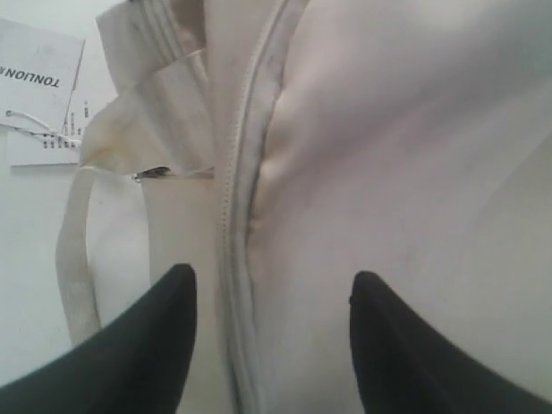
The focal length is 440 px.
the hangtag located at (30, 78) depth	28.2 centimetres
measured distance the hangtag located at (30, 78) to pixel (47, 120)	2.9 centimetres
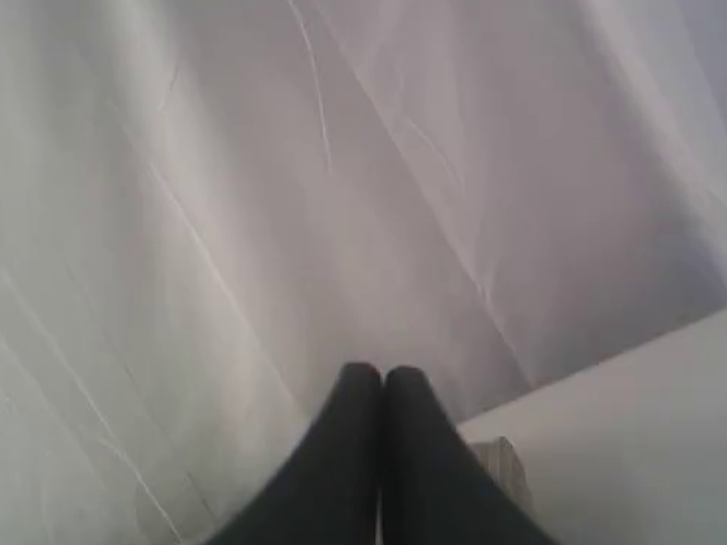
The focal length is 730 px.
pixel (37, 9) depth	77.1 centimetres
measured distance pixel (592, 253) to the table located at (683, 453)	28.3 centimetres
